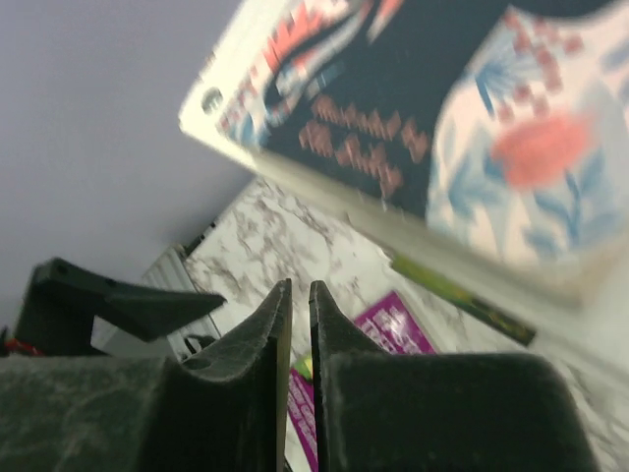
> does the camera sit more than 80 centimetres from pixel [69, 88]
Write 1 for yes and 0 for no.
0
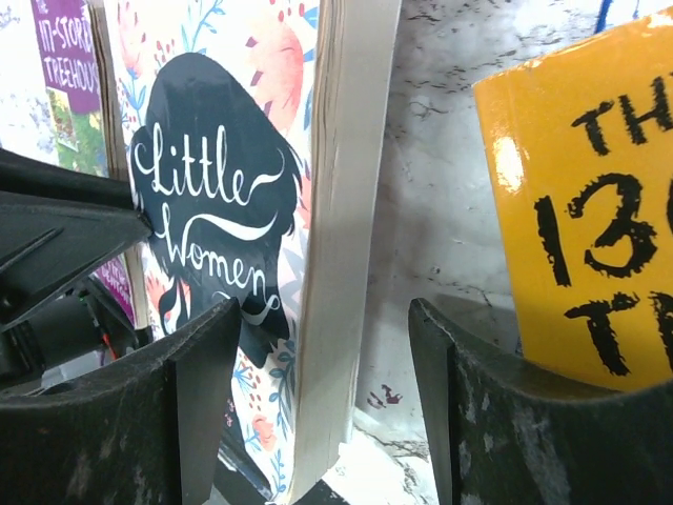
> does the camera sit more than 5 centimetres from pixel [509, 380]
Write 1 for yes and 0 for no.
1
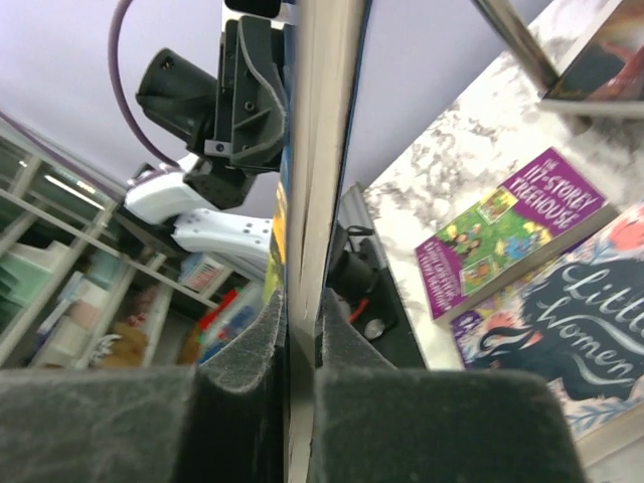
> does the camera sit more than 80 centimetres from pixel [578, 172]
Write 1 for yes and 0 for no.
0
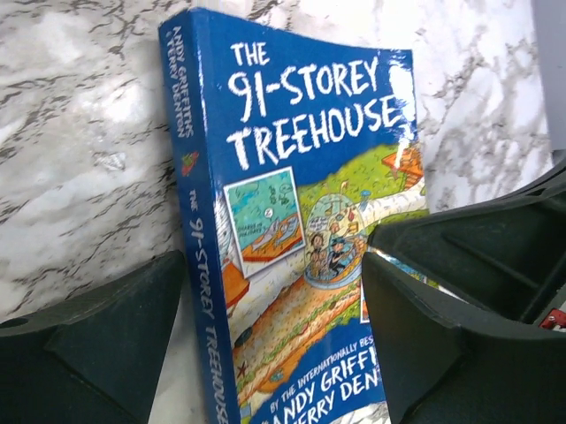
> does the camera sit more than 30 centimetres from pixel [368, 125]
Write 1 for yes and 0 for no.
0
